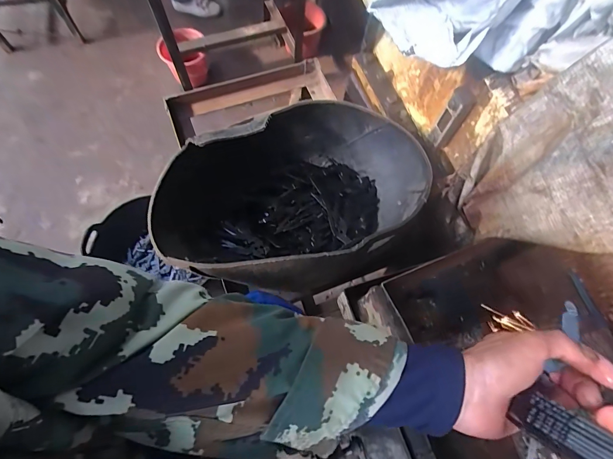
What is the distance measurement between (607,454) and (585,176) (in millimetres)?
247

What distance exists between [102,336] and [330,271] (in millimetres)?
363

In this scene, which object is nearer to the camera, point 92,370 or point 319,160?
point 92,370

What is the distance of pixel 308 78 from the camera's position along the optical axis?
0.873m

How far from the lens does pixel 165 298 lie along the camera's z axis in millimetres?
266

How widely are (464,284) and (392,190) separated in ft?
0.717

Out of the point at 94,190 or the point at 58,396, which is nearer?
the point at 58,396

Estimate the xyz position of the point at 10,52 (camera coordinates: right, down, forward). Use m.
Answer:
(-1.588, -0.950, 1.866)

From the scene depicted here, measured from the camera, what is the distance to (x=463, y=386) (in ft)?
0.867

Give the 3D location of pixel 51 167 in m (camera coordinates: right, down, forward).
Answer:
(-1.203, -0.291, 1.636)

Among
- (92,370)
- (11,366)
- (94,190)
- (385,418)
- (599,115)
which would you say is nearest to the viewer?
(11,366)

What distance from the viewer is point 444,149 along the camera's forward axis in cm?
61.8

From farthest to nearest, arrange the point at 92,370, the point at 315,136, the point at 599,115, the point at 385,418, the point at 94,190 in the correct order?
1. the point at 94,190
2. the point at 315,136
3. the point at 599,115
4. the point at 385,418
5. the point at 92,370

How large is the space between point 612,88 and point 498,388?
294 mm

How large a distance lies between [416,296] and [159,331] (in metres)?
0.435

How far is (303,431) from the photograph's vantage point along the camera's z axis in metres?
0.255

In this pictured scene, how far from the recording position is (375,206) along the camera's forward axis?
682mm

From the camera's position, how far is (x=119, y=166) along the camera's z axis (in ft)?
5.519

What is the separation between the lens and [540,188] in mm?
383

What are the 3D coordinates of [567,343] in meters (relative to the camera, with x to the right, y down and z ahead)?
(0.209, 0.091, 0.279)

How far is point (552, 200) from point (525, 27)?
0.217 metres

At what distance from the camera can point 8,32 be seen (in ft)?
6.067

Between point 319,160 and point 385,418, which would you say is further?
point 319,160
